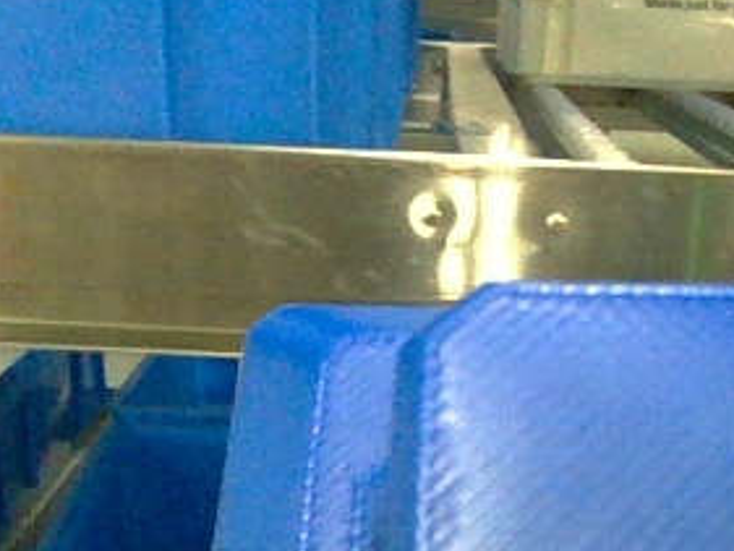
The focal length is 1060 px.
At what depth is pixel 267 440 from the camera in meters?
0.069

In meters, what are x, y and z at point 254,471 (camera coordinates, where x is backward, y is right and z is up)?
(-0.068, -0.007, -0.013)

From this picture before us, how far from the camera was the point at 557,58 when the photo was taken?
1.128m

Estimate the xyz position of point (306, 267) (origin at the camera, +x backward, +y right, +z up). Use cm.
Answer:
(-46.3, -2.5, 0.3)

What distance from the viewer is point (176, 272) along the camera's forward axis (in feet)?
1.521

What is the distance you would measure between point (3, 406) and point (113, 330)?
0.782 meters

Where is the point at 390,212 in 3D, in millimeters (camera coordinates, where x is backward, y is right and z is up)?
(-456, 11, 26)

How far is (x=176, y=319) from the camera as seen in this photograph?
47.2 centimetres

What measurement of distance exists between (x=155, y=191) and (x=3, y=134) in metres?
0.061

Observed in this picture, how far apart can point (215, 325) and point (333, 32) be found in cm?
13.7

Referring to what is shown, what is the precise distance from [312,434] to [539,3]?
1.099m

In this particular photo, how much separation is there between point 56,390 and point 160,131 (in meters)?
0.970

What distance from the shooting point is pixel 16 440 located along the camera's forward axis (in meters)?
1.247

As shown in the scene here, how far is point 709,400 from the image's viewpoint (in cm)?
6.3

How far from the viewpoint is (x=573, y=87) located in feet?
3.781

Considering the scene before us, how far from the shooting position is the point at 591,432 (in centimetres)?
6.3

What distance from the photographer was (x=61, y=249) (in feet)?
1.508
